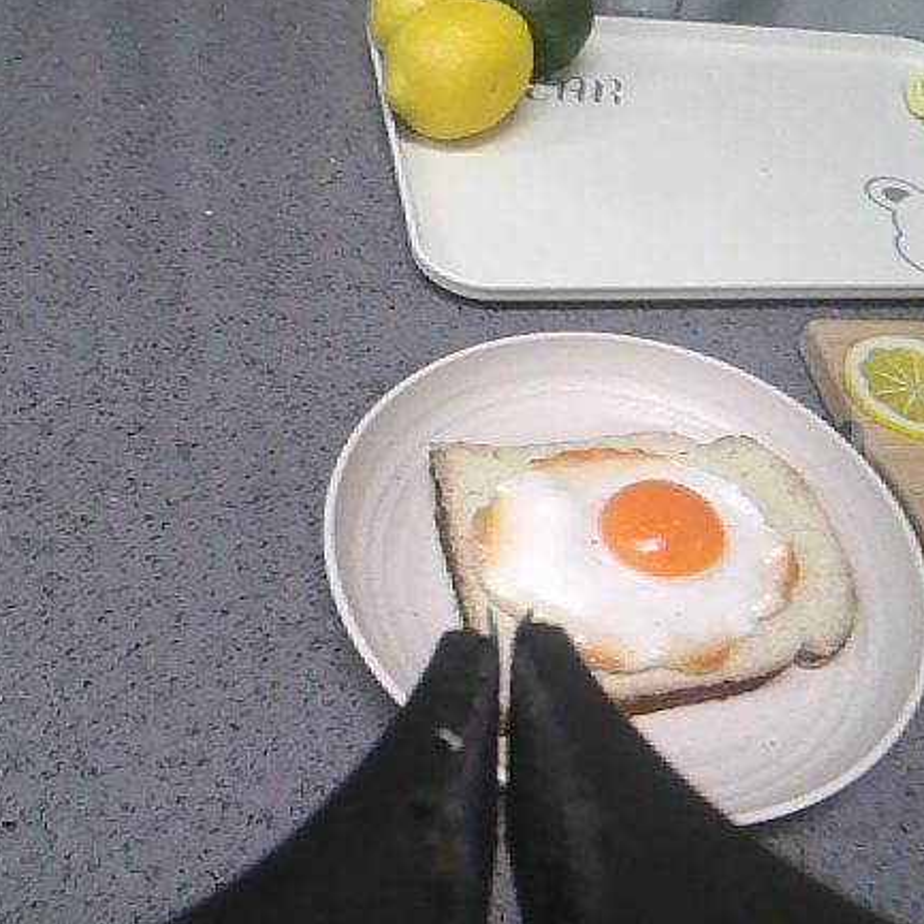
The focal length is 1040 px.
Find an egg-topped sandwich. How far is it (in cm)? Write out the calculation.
Position in the image: (686, 562)
Edge pixels: (454, 581), (848, 563)
Size in pixels = √((848 - 454)² + (581 - 563)²) = 394 px
Real size ≈ 13.5 cm
Depth = focal length · real size / size in pixels = 1040 · 13.5 / 394 = 35.6 cm
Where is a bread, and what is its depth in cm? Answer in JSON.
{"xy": [814, 622], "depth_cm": 33.7}
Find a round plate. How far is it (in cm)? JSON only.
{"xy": [782, 745], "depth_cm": 31.9}
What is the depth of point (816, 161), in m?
0.588
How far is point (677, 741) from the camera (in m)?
0.316
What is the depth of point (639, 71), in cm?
63.1
